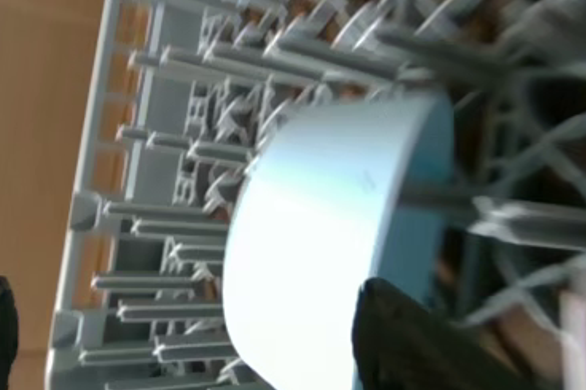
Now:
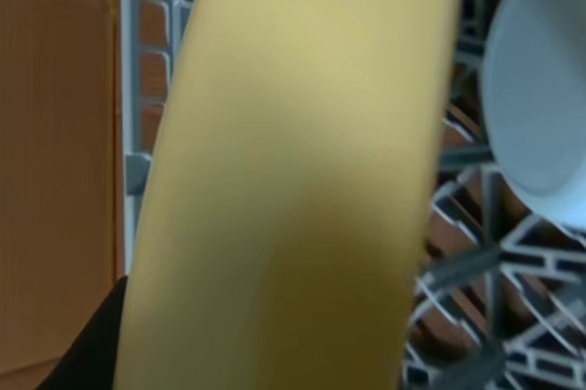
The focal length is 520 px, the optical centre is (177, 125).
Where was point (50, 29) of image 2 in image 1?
[69, 50]
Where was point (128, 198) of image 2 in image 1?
[69, 231]
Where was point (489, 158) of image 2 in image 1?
hidden
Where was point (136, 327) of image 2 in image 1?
moved
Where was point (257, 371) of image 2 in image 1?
on the gripper
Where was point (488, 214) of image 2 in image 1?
hidden
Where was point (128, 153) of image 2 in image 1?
[76, 190]
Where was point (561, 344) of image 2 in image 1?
out of view
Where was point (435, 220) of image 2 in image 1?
hidden
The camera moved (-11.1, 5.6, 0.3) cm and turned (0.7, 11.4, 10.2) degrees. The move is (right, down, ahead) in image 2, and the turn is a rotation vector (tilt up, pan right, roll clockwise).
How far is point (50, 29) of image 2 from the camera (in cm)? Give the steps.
Same point in image 1: (69, 50)
Lens distortion: small
With the camera's turn undone = (69, 50) rotated by (-0.7, -11.4, -10.2) degrees = (-57, 83)
Disparity in x = -57 - 50 = -107 px
Pixels from centre = -57 - 177 = -234 px
Depth = (focal length * move right - pixels from centre * move ahead) / disparity = (520 * (-11.1) - (-234) * 0.3) / (-107) = (-5772 - (-70.2)) / (-107) = -5701.8 / (-107) = 53.3 cm
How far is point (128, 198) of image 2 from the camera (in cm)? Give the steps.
Same point in image 1: (69, 231)
Lens distortion: small
With the camera's turn undone = (69, 231) rotated by (-0.7, -11.4, -10.2) degrees = (-22, 272)
Disparity in x = -22 - 128 = -150 px
Pixels from centre = -22 - 177 = -199 px
Depth = (focal length * move right - pixels from centre * move ahead) / disparity = (520 * (-11.1) - (-199) * 0.3) / (-150) = (-5772 - (-59.7)) / (-150) = -5712.3 / (-150) = 38.1 cm
